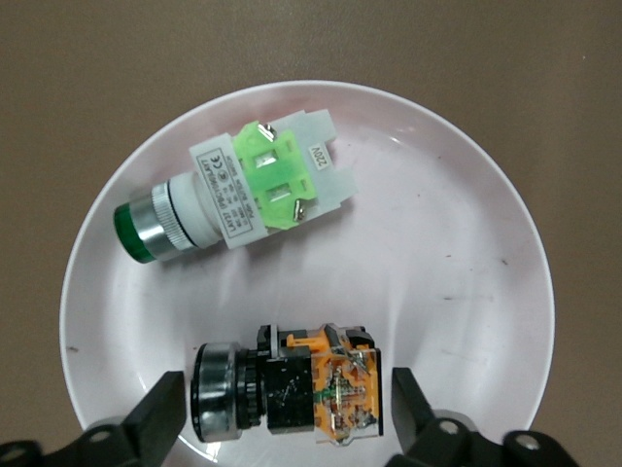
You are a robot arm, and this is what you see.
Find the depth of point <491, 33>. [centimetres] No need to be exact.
Point <491, 33> sits about 15 centimeters away.

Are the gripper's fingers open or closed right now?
Open

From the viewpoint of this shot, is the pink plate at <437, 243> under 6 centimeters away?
Nope

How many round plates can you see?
There is one round plate.

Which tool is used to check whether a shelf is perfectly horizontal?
A spirit level

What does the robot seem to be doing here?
Picking up or placing a part

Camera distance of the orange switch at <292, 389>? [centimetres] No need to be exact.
It's 13 centimeters away.

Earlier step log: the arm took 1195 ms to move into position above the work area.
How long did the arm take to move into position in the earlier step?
It took 1195 ms.

